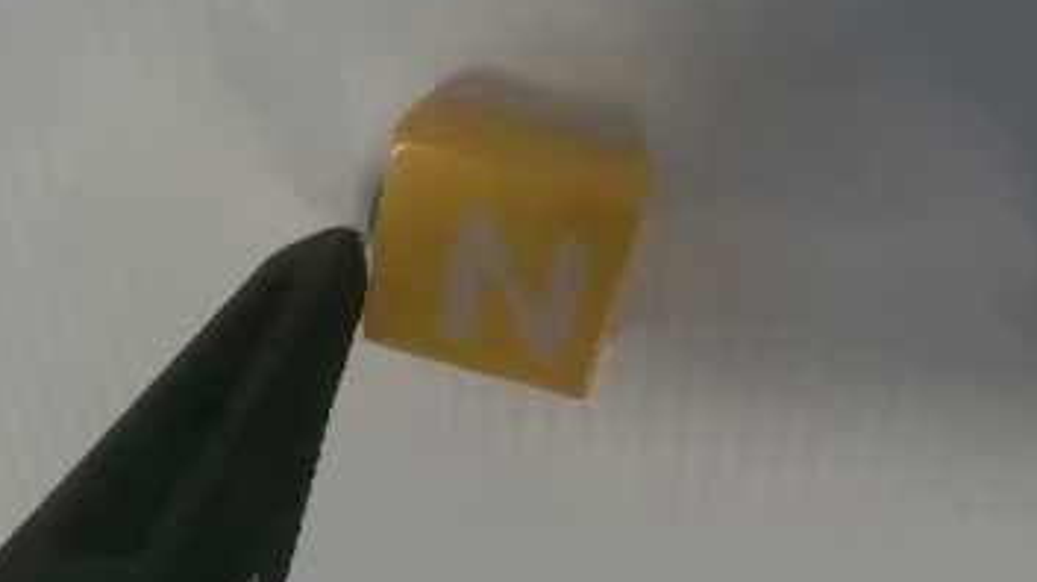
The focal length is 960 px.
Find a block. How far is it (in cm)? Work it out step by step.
Position in the image: (512, 201)
Opposite edges: (463, 364), (534, 119)
Size in pixels = √((534 - 463)² + (364 - 119)²) = 255 px
True size ≈ 3.1 cm
Distance = focal length × true size / size in pixels = 960 × 3.1 / 255 = 11.7 cm
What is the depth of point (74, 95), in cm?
12.3
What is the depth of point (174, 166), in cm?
12.7
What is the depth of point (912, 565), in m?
0.149
